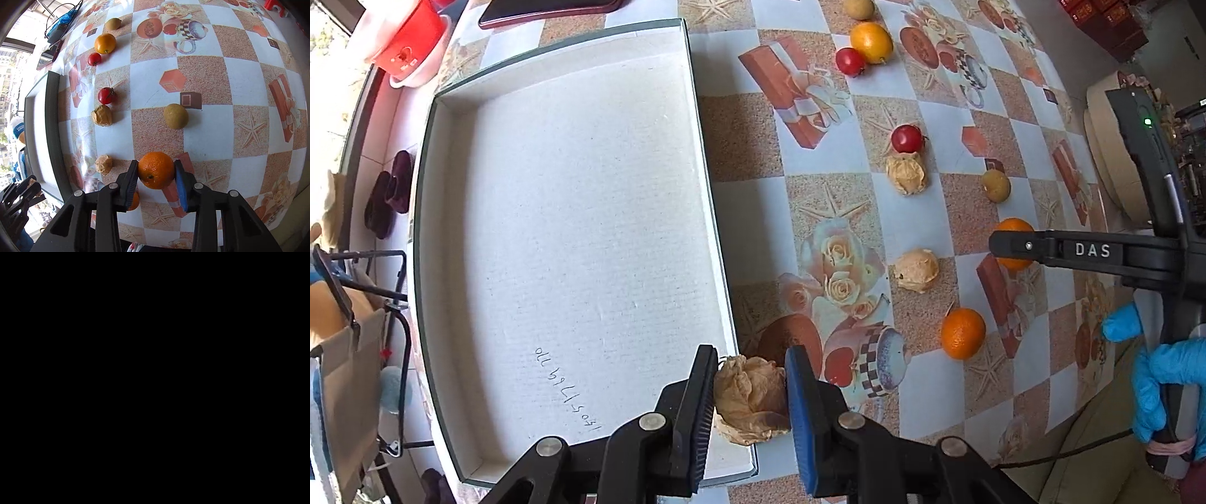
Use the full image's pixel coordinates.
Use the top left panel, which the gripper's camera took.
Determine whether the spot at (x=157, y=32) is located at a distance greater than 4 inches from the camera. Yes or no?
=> yes
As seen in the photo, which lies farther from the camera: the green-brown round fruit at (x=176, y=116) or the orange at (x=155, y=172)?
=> The green-brown round fruit, by depth.
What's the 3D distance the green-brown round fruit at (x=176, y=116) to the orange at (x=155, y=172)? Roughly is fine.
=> Roughly 3 inches.
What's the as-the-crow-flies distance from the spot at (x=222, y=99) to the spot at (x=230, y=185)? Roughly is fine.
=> That's roughly 5 inches.
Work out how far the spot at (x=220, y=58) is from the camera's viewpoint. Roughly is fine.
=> Estimated at 5 inches.
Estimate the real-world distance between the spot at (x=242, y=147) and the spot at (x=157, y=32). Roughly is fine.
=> My estimate is 9 inches.
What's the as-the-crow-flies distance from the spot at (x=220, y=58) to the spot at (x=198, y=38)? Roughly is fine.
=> About 2 inches apart.
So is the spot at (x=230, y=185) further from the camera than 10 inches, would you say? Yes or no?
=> no
